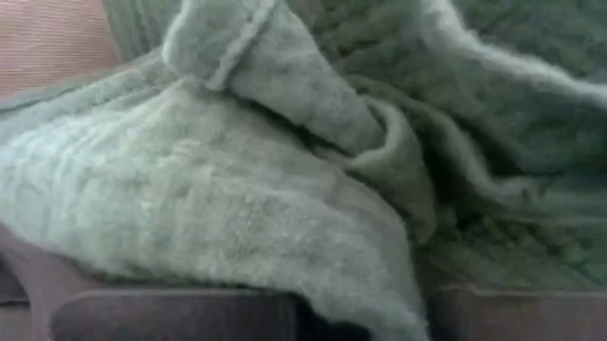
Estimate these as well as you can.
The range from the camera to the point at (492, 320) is 35 mm.
